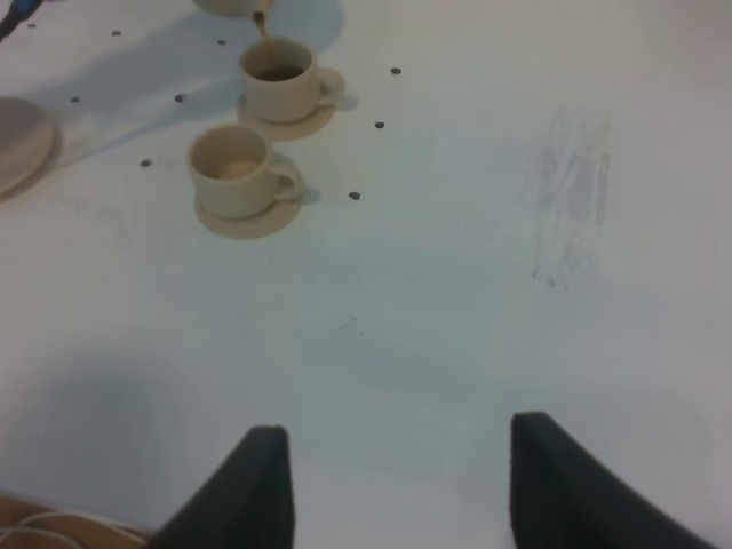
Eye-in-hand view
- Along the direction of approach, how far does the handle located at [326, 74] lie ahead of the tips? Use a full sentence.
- Projected onto the approach axis, the distance from the fingertips to the handle located at [326, 74] comes to 43.9 cm.
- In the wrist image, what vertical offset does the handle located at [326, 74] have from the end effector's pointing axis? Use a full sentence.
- The vertical component of the handle located at [326, 74]'s offset from the gripper axis, in the wrist image, is 1.7 cm up.
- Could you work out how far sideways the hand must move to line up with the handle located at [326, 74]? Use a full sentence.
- With respect to the gripper tips, the lateral displacement of the handle located at [326, 74] is 3.2 cm left.
